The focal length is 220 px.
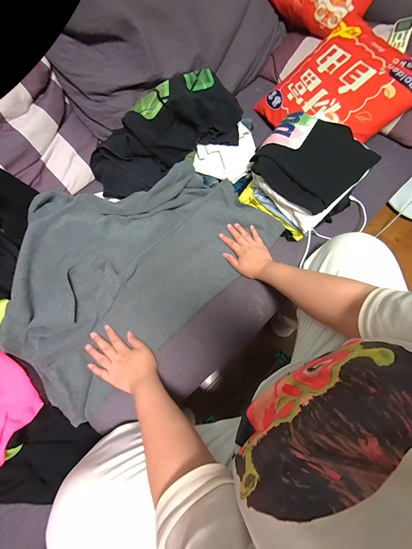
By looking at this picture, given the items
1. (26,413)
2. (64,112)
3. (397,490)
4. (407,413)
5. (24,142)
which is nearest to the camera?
(397,490)

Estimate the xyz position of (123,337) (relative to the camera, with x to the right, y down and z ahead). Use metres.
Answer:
(-0.204, 0.156, 0.546)

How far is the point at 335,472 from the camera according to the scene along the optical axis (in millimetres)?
185

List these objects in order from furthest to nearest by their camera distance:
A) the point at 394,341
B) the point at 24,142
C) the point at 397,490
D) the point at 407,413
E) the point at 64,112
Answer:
the point at 64,112, the point at 24,142, the point at 394,341, the point at 407,413, the point at 397,490

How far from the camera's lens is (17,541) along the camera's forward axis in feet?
1.35

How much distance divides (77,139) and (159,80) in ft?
0.95

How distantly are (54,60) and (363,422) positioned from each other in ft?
2.98

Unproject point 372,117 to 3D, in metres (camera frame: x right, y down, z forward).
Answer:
(0.448, -0.422, 0.598)

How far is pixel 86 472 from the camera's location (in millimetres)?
346

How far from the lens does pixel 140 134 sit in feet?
1.91

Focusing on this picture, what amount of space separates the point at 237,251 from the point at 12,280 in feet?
1.73

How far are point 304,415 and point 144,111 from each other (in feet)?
2.28

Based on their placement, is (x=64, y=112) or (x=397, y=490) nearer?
(x=397, y=490)

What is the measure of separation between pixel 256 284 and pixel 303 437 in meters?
0.42

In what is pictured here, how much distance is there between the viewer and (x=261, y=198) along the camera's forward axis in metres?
0.61

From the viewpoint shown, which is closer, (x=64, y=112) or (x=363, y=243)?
(x=363, y=243)

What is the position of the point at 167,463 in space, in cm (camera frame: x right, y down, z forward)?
(-5.2, 25.7, 30.2)

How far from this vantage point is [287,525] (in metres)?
0.17

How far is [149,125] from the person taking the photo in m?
0.57

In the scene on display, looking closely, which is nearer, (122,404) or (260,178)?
(122,404)

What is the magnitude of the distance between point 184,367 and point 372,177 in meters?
0.77

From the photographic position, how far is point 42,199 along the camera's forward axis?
551 millimetres

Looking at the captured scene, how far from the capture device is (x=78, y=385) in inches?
18.70
